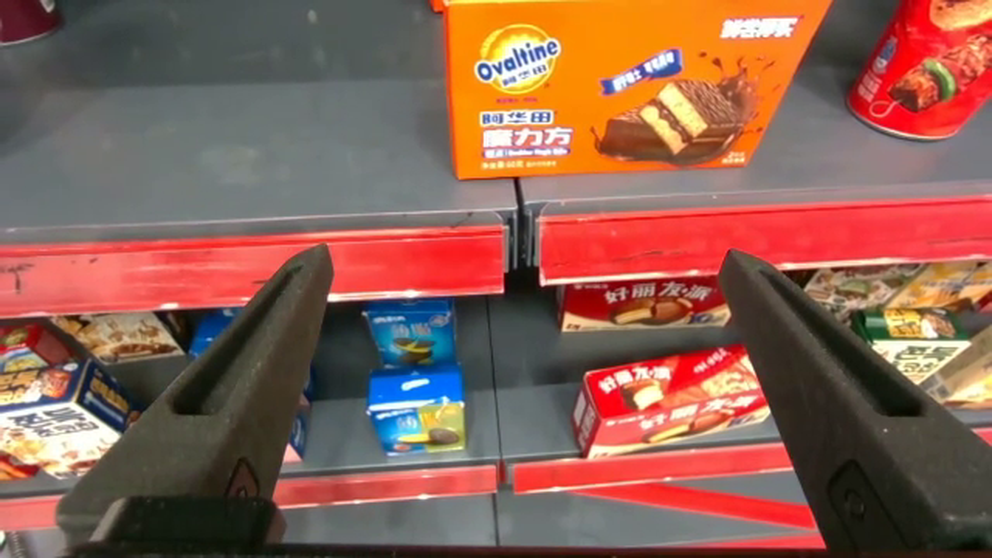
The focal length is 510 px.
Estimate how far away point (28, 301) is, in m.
0.272
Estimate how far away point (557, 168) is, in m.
0.306
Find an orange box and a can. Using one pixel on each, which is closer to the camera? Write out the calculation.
Orange box: at (605, 86), depth ≈ 26.3 cm
Can: at (921, 90), depth ≈ 30.0 cm
Comparison: 26.3 < 30.0
Closer to the camera: orange box
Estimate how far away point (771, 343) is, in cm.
10.5
